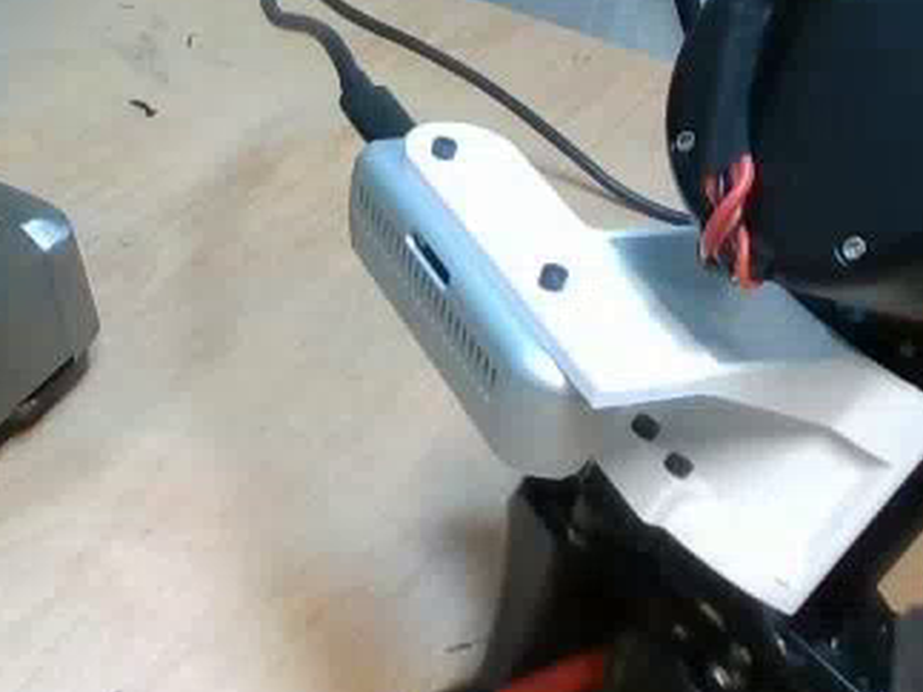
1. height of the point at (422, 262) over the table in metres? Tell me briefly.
Relative to the table, the height of the point at (422, 262) is 0.146m.
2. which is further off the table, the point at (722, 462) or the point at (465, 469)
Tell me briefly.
Of the point at (722, 462) and the point at (465, 469), the point at (722, 462) is higher.
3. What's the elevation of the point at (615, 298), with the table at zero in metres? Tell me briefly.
The point at (615, 298) is 0.155m above the table.
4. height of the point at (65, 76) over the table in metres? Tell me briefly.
The point at (65, 76) is 0.000m above the table.
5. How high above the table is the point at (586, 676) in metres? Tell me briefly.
Relative to the table, the height of the point at (586, 676) is 0.046m.
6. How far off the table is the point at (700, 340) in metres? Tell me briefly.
The point at (700, 340) is 0.154m above the table.
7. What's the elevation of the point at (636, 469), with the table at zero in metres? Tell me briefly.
Measured up from the table, the point at (636, 469) is at 0.114m.
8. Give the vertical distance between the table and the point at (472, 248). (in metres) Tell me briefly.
Relative to the table, the height of the point at (472, 248) is 0.154m.
